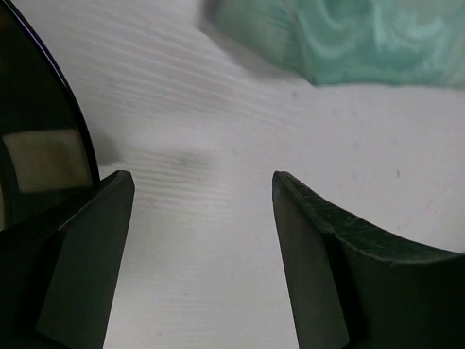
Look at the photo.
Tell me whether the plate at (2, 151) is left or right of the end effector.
Left
